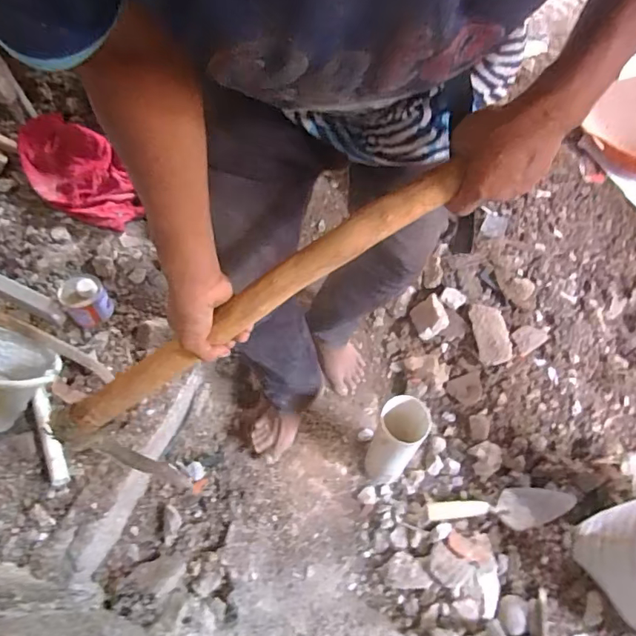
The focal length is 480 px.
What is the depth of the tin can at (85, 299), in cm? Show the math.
Edges: (70, 277), (100, 324)
True span ~ 13.7 cm
Span in pixels = sqrt((100 - 70)**2 + (324 - 277)**2) = 56 px
Depth = focal length * true span / span in pixels = 480 * 13.7 / 56 = 117.4 cm
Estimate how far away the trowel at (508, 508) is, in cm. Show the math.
Edges: (426, 507), (574, 507)
True span ~ 31.6 cm
Span in pixels = 574 - 426 = 148 px
Depth = focal length * true span / span in pixels = 480 * 31.6 / 148 = 102.5 cm
